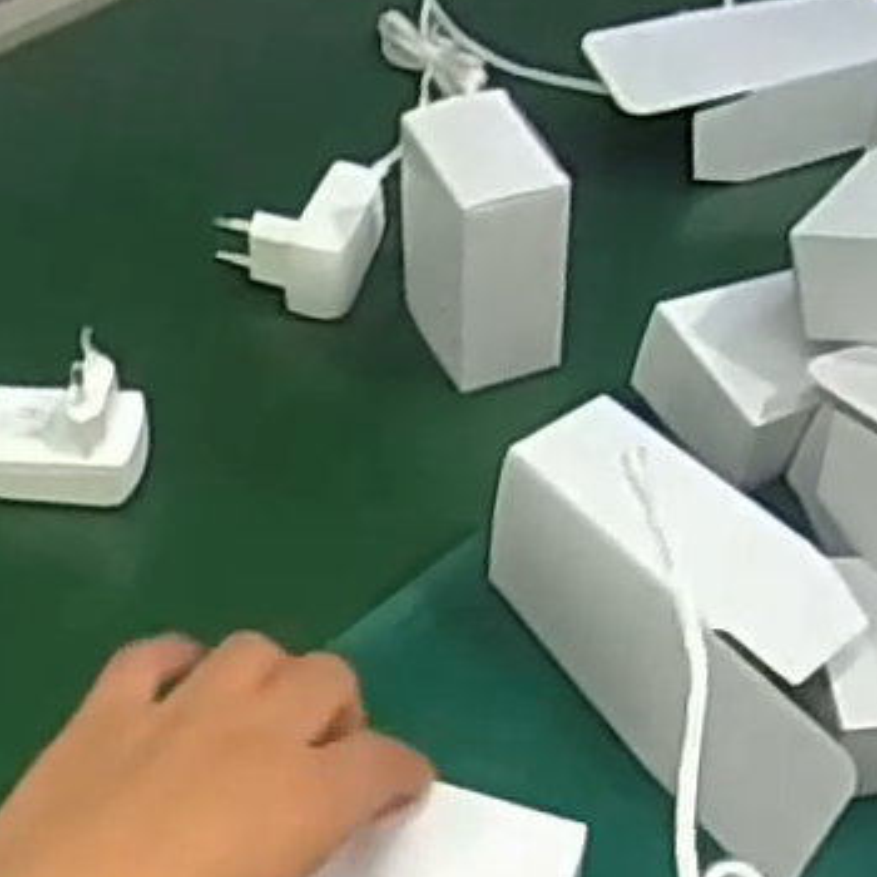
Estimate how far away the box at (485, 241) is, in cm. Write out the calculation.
Edge pixels: (481, 91), (481, 390)
Physical size ≈ 11.3 cm
Size in pixels = 390 − 91 = 299 px
Focal length ≈ 1550 px
Depth = focal length × physical size ÷ size in pixels = 1550 × 11.3 ÷ 299 = 58.6 cm
